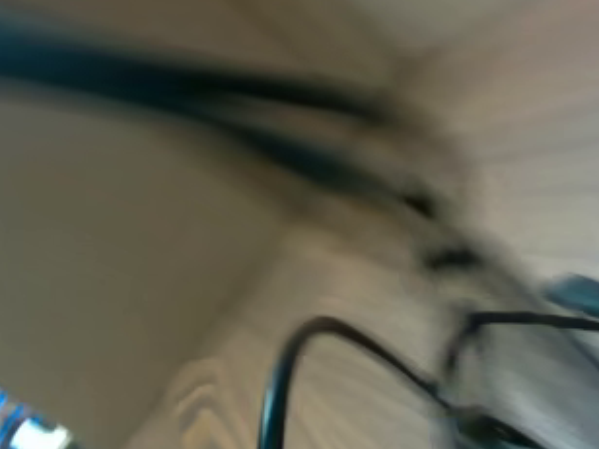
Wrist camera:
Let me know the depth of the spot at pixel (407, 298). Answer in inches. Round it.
Approx. 21 in
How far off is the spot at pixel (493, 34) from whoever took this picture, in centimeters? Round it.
Approx. 78 cm
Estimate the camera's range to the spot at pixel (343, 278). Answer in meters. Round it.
Approx. 0.66 m
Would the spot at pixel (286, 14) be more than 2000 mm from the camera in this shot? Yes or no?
No
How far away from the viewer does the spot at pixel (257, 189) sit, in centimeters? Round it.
Approx. 97 cm
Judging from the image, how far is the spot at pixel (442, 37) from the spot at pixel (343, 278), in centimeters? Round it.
Approx. 44 cm
